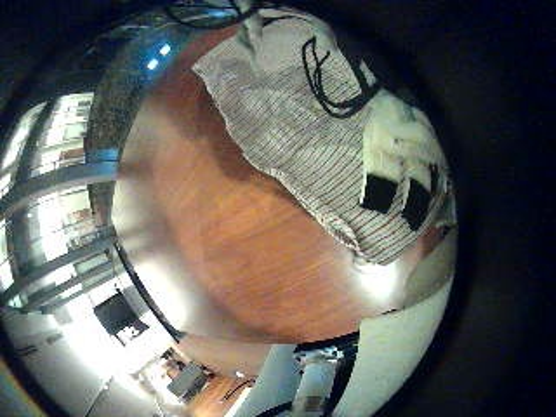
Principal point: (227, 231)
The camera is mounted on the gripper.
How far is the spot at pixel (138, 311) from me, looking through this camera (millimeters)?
1294 mm
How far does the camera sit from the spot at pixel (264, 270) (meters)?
0.165 m
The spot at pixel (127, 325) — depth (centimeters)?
326.4 cm
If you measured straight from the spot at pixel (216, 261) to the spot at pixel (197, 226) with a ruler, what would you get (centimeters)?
6.4 cm
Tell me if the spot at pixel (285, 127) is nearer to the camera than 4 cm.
no
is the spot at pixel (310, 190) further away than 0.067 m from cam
yes
